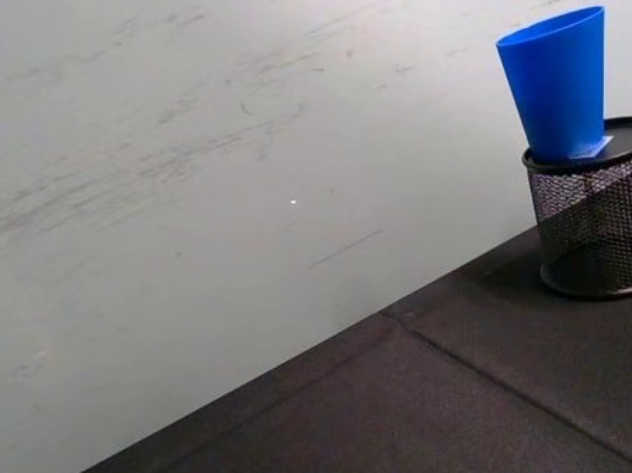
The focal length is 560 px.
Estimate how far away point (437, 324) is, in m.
0.420
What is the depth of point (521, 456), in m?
0.287
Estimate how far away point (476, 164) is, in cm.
75.9
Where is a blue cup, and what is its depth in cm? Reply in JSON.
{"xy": [552, 59], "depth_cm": 33.2}
